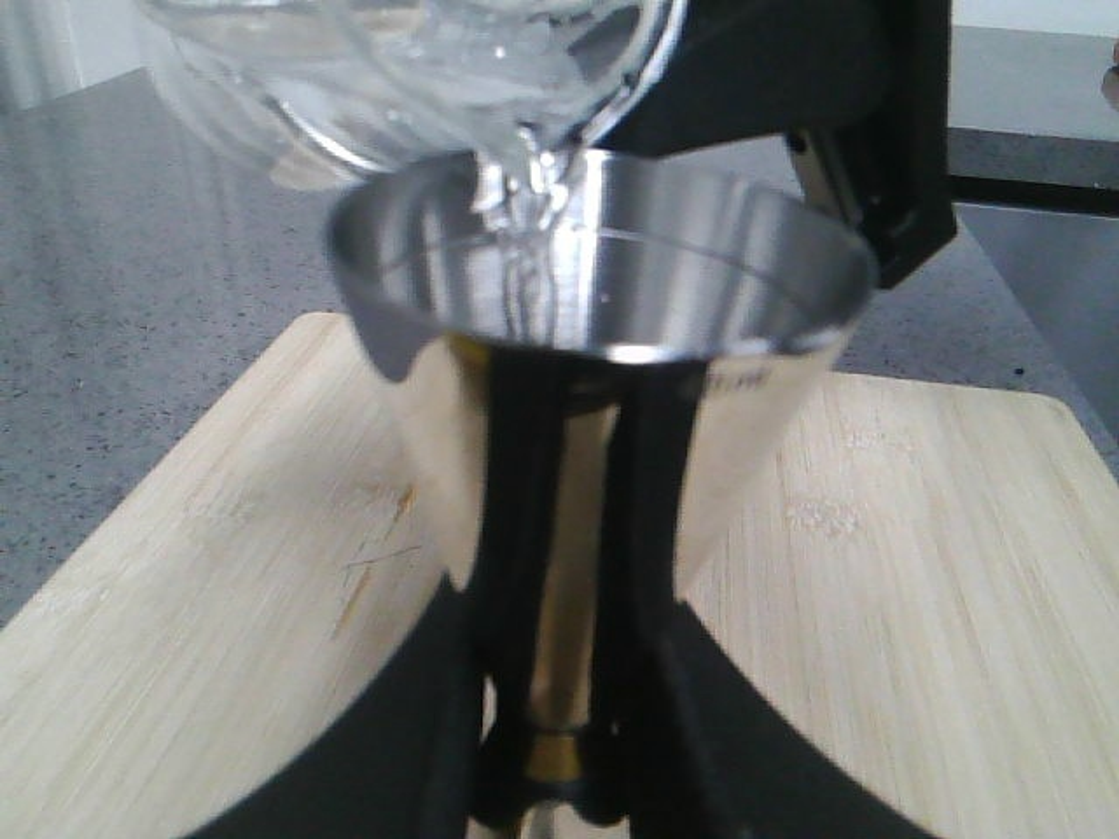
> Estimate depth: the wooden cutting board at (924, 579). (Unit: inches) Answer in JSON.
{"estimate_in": 8.7}
